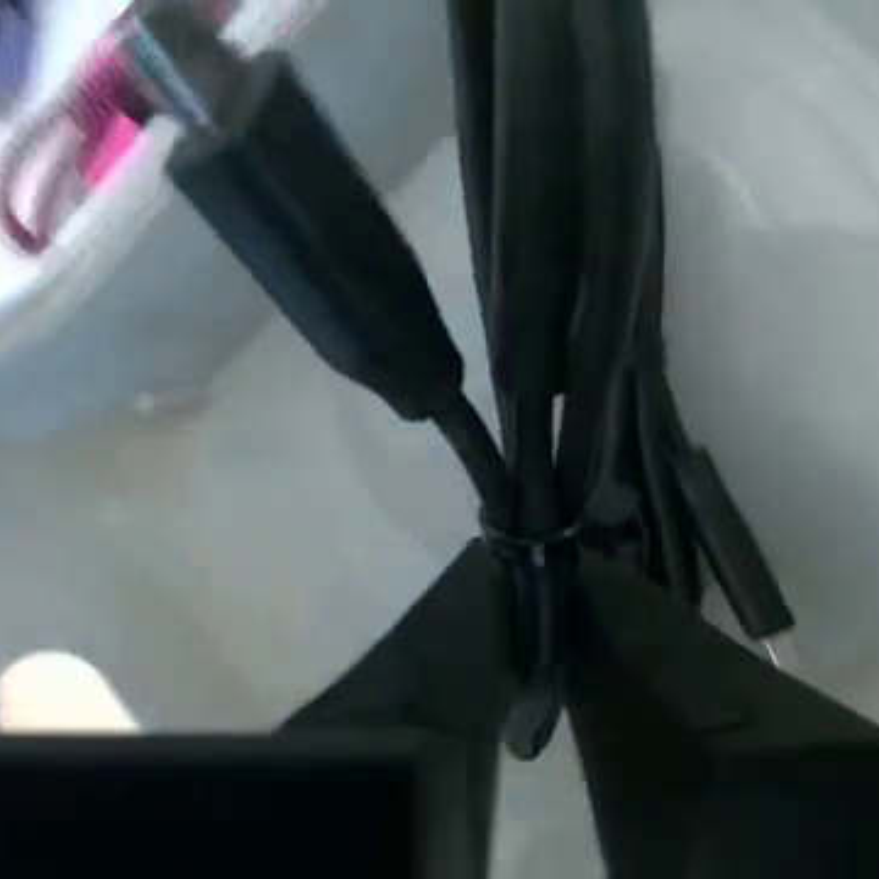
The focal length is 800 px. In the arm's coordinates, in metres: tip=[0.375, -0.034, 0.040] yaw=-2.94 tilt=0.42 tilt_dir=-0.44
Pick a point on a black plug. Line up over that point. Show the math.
Black plug: pixel (299, 233)
Spot straight below the gripper: (600, 506)
Error right in the picture ≈ -0.016 m
Error up in the picture ≈ 0.042 m
Picture right, in the arm's axes = (cos(yaw), sin(yaw)) = (cos(-2.94), sin(-2.94)) = (-0.980, -0.200)
Picture up, in the arm's axes = (-sin(yaw), cos(yaw)) = (0.200, -0.980)
Move = error right · picture right + error up · picture up = -0.016 · (-0.980, -0.200) + 0.042 · (0.200, -0.980) = (0.024, -0.038) m
Target = tip + move = (0.375, -0.034) + (0.024, -0.038) = (0.399, -0.072) m
Distance to move = √(0.024² + (-0.038)²) = 0.045 m
Already lined up (within 0.02 m)? 0.045 ≥ 0.02, so no
